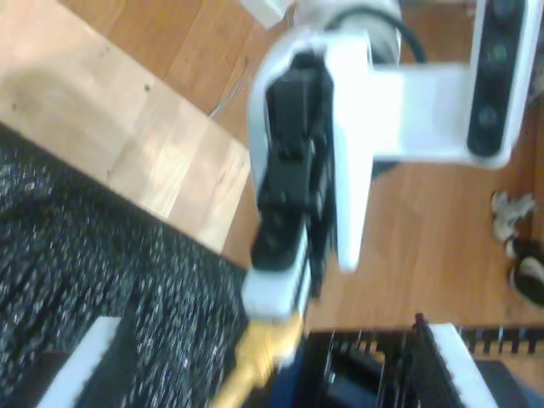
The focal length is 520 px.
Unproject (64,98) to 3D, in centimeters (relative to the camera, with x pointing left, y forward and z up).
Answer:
(23.8, 58.1, 11.6)

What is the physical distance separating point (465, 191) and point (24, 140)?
245.0 centimetres

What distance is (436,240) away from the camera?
92.98 inches

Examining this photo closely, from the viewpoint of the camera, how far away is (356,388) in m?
0.746

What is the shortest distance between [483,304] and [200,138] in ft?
7.203

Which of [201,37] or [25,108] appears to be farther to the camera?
[201,37]

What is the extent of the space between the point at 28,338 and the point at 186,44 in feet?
4.545

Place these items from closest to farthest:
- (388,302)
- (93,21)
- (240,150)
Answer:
(240,150)
(93,21)
(388,302)

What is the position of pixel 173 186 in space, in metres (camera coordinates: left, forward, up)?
(0.133, 0.659, 0.019)

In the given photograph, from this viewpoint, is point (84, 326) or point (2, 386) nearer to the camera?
point (2, 386)

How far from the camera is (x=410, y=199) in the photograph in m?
2.287

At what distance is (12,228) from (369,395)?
548 millimetres

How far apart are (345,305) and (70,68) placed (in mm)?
1497

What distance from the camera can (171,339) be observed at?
51.2 cm

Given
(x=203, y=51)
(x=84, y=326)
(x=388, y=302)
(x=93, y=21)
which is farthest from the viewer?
(x=388, y=302)

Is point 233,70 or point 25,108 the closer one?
point 25,108

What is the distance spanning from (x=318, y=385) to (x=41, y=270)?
379mm

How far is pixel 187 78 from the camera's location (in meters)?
1.648

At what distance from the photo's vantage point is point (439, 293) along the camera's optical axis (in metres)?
2.298

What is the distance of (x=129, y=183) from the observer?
620 mm

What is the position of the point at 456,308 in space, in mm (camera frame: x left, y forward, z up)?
(-804, 2355, -484)

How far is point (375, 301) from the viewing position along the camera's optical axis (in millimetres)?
2011

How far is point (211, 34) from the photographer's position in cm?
174.4
